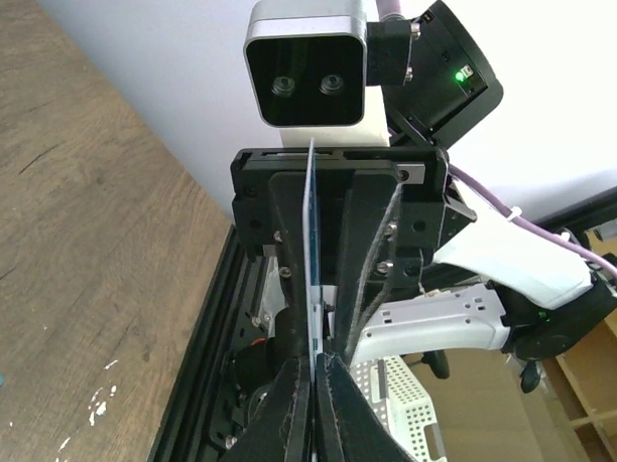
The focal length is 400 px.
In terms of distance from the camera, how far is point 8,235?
1.126 ft

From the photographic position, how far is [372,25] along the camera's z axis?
0.141 meters

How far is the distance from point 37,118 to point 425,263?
0.440m

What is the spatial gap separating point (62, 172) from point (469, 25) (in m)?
0.536

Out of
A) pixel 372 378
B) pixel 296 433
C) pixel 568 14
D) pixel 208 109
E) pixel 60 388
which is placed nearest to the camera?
pixel 296 433

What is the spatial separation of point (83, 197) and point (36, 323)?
0.154 metres

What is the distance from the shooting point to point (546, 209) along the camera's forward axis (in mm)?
693

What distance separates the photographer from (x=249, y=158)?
18.8 centimetres

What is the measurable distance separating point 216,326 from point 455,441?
294.1cm

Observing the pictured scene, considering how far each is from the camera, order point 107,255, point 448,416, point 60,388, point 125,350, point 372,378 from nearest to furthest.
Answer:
point 60,388 → point 125,350 → point 107,255 → point 372,378 → point 448,416

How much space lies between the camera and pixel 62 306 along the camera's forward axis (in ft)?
1.171

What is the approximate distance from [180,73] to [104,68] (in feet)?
0.387

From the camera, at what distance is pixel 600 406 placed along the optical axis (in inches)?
114.15

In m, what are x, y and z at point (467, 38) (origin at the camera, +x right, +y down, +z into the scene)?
(0.083, -0.101, 0.207)

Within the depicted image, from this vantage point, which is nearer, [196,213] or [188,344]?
[188,344]

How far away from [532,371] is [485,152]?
0.575 meters

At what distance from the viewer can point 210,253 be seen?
23.23 inches

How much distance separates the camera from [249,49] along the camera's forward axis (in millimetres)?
138

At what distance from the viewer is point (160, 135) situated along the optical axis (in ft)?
2.170

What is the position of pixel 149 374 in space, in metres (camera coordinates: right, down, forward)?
(-0.164, 0.149, 0.404)

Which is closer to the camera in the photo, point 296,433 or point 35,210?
point 296,433

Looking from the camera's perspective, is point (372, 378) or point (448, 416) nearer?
point (372, 378)

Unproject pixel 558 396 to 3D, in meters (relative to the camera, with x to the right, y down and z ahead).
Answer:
(2.009, 1.331, 3.113)
